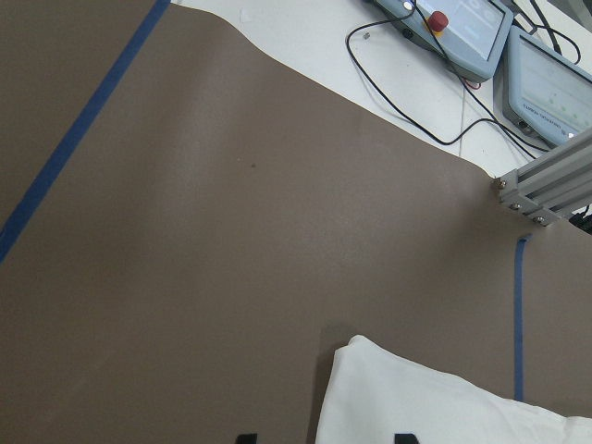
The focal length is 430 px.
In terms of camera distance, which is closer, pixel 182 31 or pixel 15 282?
pixel 15 282

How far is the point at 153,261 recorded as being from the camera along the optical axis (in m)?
0.279

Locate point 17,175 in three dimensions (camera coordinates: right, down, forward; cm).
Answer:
(-17.2, -3.0, 26.4)

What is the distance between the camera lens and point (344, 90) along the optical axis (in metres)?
0.569

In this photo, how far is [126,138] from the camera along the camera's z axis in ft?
0.995

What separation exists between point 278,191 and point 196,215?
0.070 m

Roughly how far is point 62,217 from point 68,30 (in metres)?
0.149

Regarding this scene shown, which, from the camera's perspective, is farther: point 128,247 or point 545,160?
point 545,160

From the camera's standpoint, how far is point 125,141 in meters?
0.302

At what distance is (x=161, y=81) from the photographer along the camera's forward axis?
332 millimetres

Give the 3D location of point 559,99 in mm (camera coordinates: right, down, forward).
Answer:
(450, -214, 734)

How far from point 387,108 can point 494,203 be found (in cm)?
21.8

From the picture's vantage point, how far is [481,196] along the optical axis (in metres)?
0.436

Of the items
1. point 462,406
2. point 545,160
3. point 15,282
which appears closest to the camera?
point 15,282

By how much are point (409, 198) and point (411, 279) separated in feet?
0.258

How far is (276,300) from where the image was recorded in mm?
304

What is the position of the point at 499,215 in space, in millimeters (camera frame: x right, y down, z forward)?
(205, -9, 436)

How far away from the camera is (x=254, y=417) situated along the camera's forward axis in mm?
268

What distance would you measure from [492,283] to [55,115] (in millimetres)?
383

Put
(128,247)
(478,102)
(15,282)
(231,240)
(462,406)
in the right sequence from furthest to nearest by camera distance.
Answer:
(478,102)
(462,406)
(231,240)
(128,247)
(15,282)

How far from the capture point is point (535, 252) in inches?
17.27

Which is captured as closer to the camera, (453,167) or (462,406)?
(462,406)

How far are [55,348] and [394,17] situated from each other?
626 mm
